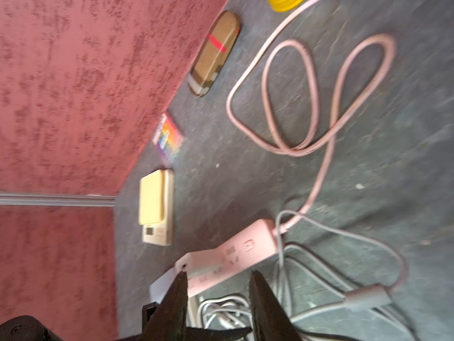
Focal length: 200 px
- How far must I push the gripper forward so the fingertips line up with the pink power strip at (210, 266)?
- 140 millimetres
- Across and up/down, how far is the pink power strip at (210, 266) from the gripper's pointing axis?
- left by 9 millimetres and down by 158 millimetres
